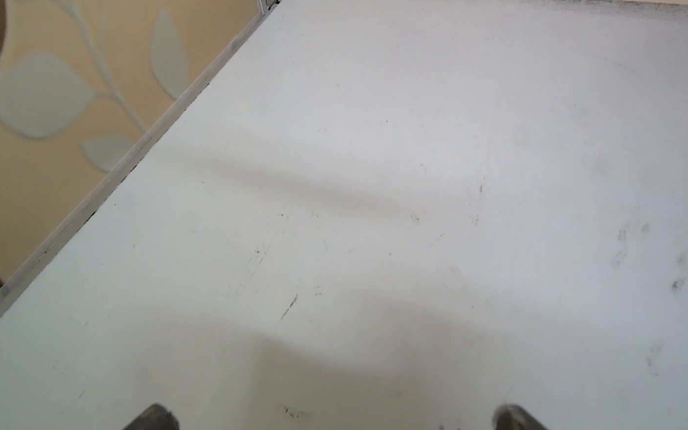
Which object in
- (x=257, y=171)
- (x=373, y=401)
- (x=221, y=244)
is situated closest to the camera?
(x=373, y=401)

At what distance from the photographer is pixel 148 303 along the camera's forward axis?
16.7cm

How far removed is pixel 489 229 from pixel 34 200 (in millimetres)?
314

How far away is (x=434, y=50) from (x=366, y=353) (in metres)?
0.24

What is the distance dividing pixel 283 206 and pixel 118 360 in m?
0.11

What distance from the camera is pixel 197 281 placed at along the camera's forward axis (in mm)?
173

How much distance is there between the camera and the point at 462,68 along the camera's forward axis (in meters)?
0.27

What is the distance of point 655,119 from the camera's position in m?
0.22

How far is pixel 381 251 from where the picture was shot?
0.18 metres

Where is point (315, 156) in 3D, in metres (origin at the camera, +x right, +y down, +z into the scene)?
(-0.019, -0.036, 0.222)

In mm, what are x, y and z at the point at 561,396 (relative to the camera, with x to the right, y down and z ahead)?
(89, 70, 132)

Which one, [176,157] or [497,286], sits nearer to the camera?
[497,286]

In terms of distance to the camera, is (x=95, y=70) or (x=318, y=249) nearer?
(x=318, y=249)

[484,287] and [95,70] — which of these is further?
[95,70]

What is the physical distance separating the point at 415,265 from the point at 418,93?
0.457 ft

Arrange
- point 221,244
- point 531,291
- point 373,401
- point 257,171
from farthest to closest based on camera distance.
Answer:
1. point 257,171
2. point 221,244
3. point 531,291
4. point 373,401

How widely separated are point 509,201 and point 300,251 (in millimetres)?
121

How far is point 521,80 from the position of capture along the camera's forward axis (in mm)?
256

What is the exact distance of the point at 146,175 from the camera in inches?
8.72

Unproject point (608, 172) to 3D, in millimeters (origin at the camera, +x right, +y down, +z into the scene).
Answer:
(155, -23, 199)

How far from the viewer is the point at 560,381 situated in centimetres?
13.5

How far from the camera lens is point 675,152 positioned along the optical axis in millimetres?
205

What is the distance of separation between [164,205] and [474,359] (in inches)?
7.60
